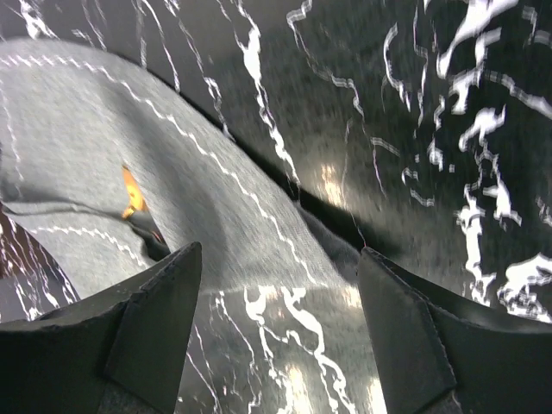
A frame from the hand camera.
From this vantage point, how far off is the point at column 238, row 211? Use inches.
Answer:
Its depth is about 9.6 inches.
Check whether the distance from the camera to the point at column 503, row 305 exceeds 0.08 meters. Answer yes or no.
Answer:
Yes
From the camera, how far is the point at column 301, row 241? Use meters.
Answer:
Its depth is about 0.216 meters.
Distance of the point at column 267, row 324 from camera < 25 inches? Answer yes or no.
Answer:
Yes
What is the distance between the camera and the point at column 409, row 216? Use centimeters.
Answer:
Looks like 19.0 centimeters.
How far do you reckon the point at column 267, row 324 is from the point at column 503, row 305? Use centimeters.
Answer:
I get 16.1 centimeters.
